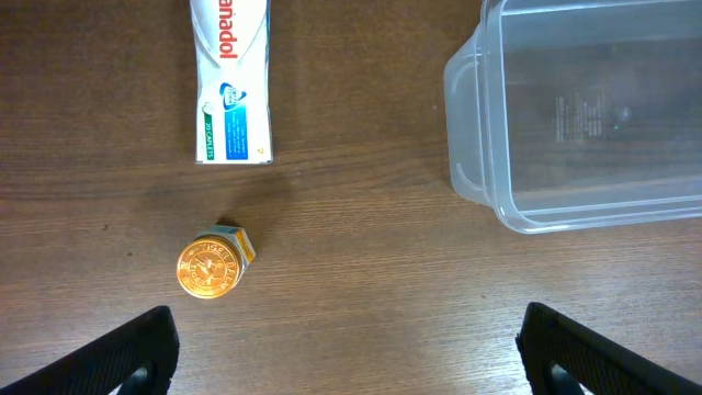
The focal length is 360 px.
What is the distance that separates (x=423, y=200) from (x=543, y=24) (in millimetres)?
169

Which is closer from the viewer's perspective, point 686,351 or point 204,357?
point 204,357

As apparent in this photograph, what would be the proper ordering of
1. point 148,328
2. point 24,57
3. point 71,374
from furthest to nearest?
1. point 24,57
2. point 148,328
3. point 71,374

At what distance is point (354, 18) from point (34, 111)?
0.796ft

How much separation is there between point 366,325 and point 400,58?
21.2 cm

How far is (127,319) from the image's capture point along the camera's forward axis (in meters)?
0.270

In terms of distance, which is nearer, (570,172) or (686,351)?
(570,172)

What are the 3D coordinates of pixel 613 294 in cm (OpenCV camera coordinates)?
(22.5, 8.3, 30.4)

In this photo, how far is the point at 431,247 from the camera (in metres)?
0.287

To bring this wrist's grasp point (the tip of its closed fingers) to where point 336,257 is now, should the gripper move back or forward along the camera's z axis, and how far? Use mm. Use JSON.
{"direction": "forward", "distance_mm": 186}

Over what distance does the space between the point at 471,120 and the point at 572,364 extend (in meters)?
0.231

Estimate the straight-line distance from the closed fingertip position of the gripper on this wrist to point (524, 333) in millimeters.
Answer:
47

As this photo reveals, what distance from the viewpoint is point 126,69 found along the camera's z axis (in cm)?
25.7

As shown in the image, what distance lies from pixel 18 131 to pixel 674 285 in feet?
1.770

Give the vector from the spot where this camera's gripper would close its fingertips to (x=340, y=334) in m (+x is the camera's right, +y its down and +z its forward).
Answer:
(-0.009, 0.075, 0.190)

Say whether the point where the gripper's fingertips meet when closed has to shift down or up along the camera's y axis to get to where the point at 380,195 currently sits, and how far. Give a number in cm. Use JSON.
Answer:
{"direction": "up", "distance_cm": 3.6}

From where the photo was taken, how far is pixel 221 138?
23.6 centimetres

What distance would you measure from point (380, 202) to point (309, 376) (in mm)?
152

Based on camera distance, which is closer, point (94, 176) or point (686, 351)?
point (94, 176)

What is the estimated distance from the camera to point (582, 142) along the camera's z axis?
0.290 meters

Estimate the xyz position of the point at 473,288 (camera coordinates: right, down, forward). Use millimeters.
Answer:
(99, 74, 292)

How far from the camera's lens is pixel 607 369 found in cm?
6.5

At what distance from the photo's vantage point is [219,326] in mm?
277

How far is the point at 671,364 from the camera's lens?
31.4cm

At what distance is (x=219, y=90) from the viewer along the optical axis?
9.16 inches

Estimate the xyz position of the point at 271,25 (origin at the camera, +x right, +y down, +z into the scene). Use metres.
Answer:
(-0.060, -0.129, 0.264)

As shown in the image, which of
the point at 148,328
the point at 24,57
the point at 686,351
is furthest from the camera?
the point at 686,351
